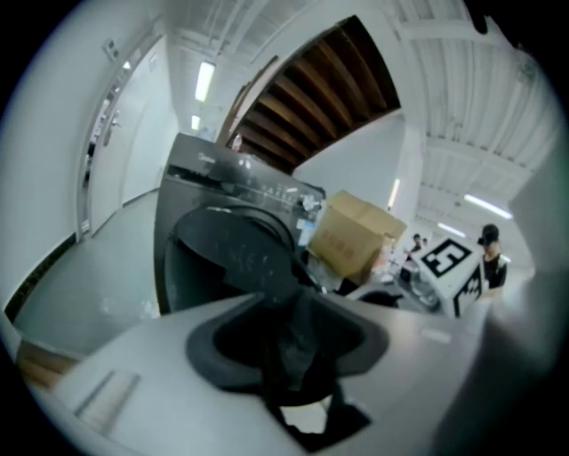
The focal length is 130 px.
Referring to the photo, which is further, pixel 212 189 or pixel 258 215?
pixel 258 215

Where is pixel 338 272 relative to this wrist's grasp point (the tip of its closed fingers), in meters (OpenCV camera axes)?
(0.402, 0.287, 0.857)

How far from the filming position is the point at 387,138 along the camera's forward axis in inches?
49.64

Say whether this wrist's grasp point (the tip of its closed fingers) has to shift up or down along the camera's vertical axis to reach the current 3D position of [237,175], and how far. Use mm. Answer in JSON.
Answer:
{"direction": "up", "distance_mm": 208}

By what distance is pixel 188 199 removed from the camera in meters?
0.316

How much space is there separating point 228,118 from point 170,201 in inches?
79.42

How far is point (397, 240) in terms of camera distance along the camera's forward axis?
104.9cm

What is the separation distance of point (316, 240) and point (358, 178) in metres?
1.102

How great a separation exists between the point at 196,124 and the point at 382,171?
451.4 cm

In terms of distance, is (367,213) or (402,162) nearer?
(367,213)

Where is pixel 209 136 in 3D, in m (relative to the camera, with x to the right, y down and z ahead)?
(-0.266, -0.322, 0.379)

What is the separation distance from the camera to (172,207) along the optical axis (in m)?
0.302

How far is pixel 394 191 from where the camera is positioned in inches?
50.15

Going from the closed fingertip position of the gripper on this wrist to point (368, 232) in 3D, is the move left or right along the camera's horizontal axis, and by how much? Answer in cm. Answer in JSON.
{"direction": "right", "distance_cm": 55.3}

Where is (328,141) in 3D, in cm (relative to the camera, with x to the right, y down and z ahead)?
(66.9, -134.5, 180.1)

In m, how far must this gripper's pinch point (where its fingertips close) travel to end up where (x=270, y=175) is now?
0.382

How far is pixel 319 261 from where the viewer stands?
117.3 centimetres

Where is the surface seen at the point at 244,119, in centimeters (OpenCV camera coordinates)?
(-50.2, -135.3, 136.4)

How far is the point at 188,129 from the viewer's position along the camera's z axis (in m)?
2.993

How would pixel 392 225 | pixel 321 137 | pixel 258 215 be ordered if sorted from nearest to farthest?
pixel 258 215, pixel 392 225, pixel 321 137

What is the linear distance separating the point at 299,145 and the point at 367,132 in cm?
101.8

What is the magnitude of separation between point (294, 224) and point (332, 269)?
68.9cm

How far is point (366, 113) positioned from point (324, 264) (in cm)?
192.2

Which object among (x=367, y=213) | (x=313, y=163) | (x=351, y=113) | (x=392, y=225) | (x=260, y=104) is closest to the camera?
(x=392, y=225)

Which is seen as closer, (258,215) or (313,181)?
(258,215)

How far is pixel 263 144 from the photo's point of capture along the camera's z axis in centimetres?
176.7

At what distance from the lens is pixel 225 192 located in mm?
360
